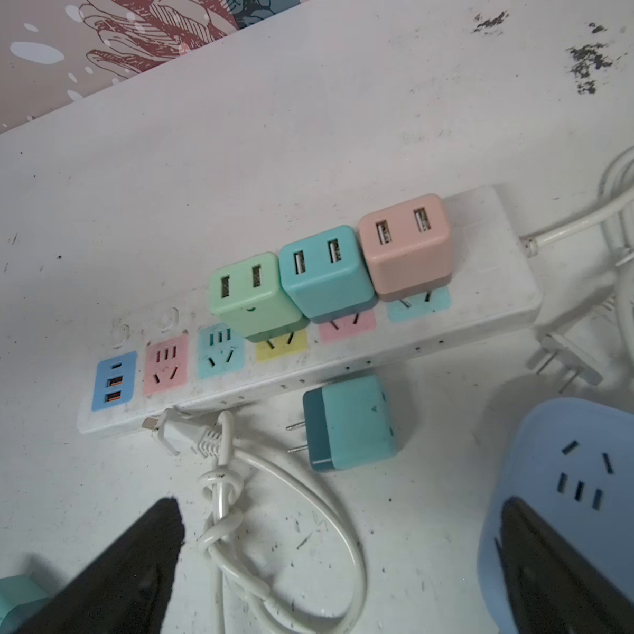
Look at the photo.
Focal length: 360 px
The distance of the teal plug at (350, 432) from the white power strip at (220, 371) is about 90 millimeters.
The blue socket block at (322, 265) measures 40 millimeters across.
Comparing how far the teal plug at (350, 432) and the white power strip at (220, 371) are from the camera, the nearer is the teal plug.
The distance between the lens and the blue socket block at (322, 265) is 170 millimeters.
